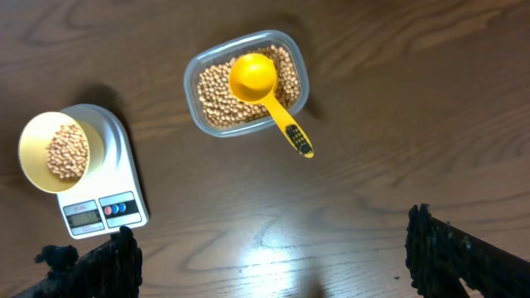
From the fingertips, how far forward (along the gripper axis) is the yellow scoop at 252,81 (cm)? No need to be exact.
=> around 30 centimeters
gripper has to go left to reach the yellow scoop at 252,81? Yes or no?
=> yes
